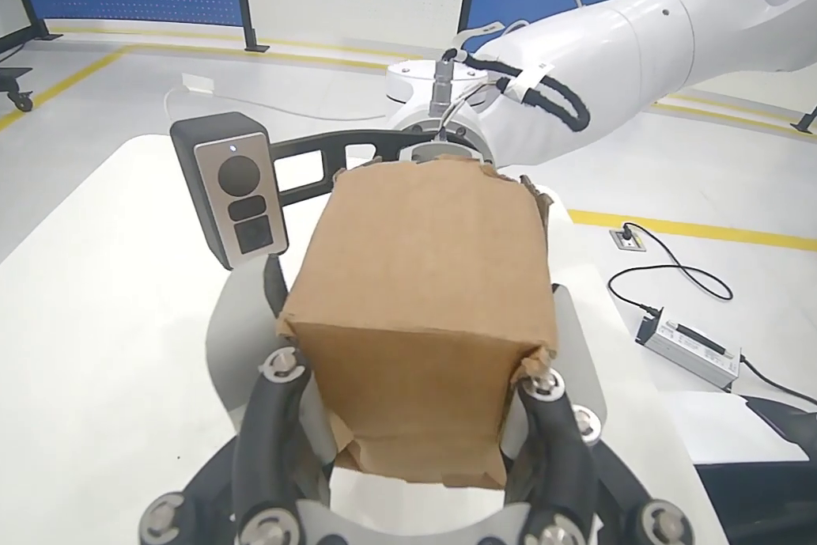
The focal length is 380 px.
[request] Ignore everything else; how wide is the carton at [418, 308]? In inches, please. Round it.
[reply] Best guess: 3 in.
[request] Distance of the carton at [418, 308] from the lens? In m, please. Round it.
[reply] 0.09 m or so.
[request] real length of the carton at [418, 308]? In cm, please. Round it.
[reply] I'd put the carton at [418, 308] at 11 cm.
